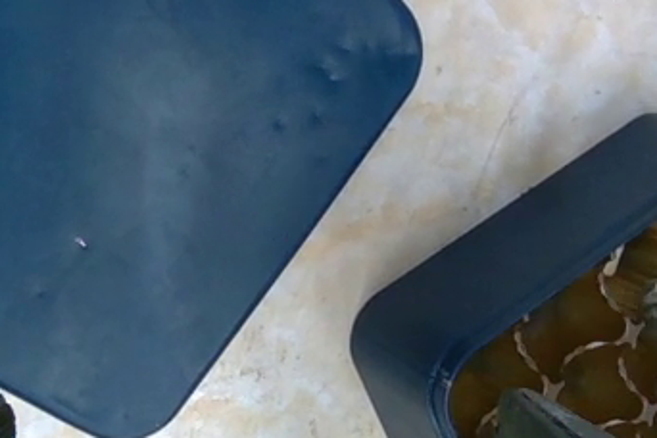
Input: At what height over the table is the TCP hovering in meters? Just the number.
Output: 0.144
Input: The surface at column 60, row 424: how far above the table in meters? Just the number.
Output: 0.000
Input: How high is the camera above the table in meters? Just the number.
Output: 0.266
